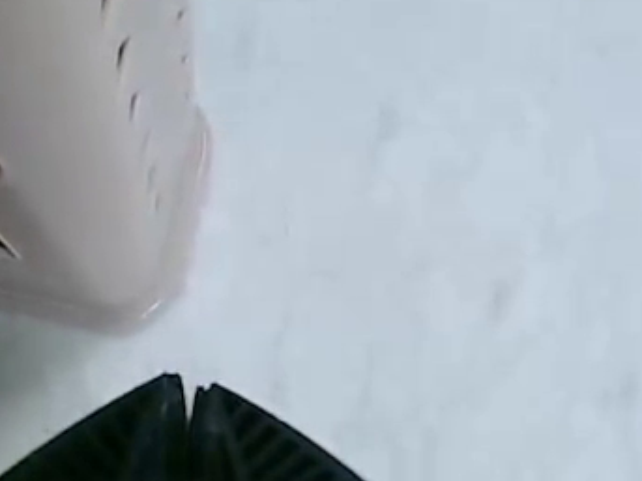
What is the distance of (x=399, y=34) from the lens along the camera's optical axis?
261mm

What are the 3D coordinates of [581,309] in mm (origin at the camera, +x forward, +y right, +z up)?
(238, 71, -19)

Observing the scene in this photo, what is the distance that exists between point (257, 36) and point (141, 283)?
0.296 feet

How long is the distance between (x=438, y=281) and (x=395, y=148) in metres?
0.041

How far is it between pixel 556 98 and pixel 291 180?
0.266 feet

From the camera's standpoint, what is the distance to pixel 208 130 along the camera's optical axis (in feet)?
0.810

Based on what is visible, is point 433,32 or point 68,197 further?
point 433,32

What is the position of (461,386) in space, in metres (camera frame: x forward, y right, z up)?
(0.230, 0.038, -0.039)

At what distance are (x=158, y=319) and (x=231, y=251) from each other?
0.028m

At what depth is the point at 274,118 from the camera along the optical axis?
0.821ft

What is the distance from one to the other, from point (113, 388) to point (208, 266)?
1.69 inches

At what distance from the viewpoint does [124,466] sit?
0.359ft

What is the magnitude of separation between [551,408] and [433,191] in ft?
0.222

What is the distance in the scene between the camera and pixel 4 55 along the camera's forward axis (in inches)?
3.94

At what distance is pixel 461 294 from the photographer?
0.238 m

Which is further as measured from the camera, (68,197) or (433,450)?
(433,450)

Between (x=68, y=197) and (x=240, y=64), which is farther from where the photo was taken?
(x=240, y=64)

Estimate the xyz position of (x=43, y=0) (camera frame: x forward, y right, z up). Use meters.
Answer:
(0.098, -0.032, 0.028)

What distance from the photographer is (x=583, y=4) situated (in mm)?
267

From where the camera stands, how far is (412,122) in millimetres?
252

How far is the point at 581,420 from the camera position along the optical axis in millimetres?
229
